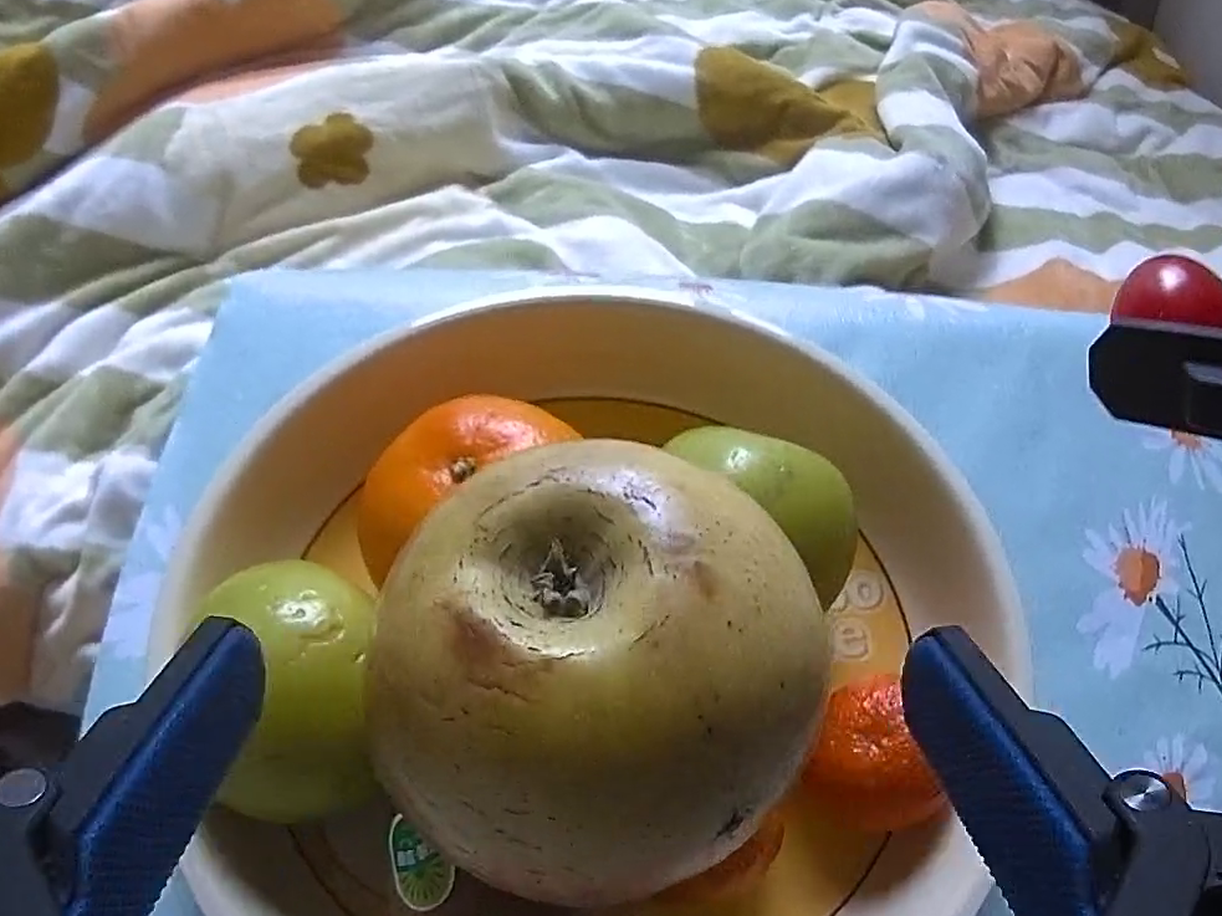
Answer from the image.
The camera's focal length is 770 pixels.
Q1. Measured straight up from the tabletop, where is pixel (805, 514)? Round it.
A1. 0.05 metres.

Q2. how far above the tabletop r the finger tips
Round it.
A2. 0.06 metres.

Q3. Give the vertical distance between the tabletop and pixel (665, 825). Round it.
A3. 0.09 metres.

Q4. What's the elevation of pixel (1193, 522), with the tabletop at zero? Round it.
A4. 0.00 metres.

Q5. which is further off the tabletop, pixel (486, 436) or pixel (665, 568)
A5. Pixel (665, 568).

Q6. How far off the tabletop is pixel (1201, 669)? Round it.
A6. 0.00 metres.

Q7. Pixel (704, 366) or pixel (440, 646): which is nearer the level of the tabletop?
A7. Pixel (704, 366).

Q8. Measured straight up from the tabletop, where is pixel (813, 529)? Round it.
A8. 0.05 metres.

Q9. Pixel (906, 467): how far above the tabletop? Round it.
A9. 0.03 metres.

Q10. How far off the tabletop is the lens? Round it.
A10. 0.19 metres.

